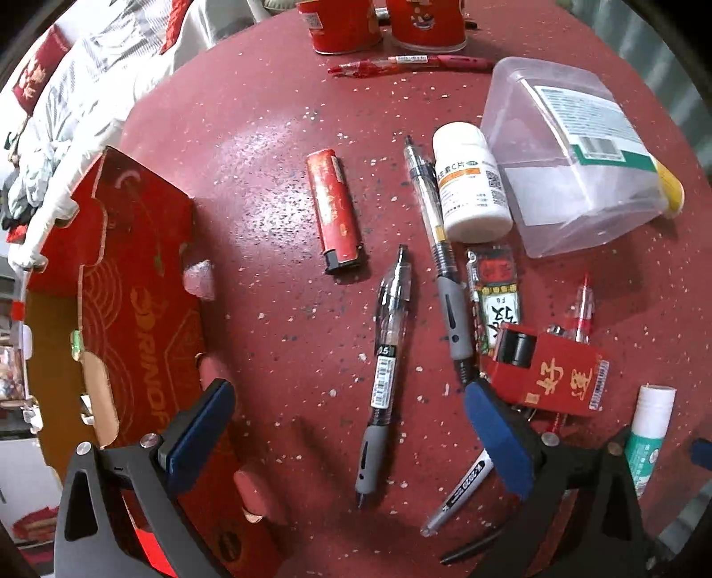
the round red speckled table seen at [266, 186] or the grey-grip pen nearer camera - The grey-grip pen.
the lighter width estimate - 1.9 cm.
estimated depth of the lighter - 13.4 cm.
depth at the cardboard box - 10.3 cm.
